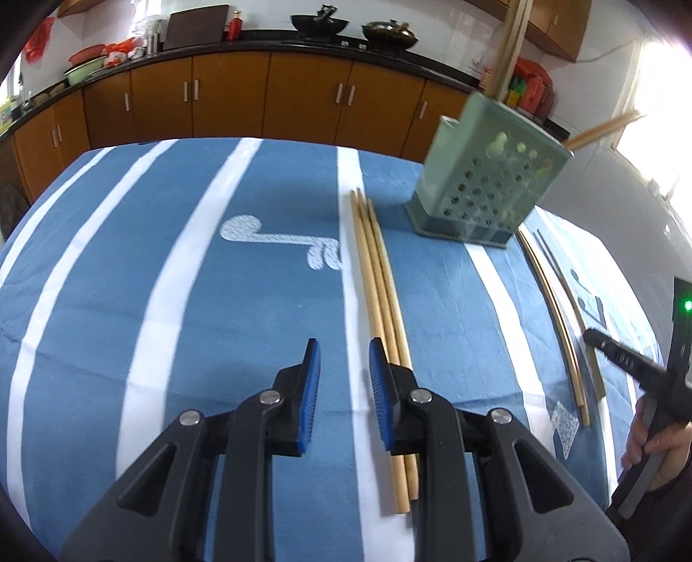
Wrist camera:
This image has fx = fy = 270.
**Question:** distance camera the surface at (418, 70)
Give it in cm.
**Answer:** 96.0 centimeters

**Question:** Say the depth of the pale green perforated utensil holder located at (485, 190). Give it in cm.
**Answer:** 20.8 centimeters

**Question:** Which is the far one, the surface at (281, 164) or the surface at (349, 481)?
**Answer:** The surface at (281, 164)

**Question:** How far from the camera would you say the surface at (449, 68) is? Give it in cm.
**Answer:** 132.8 centimeters

